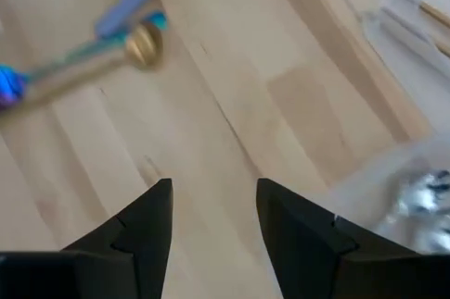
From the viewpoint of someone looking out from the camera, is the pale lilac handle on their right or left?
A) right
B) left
B)

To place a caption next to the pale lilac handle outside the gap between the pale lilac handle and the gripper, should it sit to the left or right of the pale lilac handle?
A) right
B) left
B)

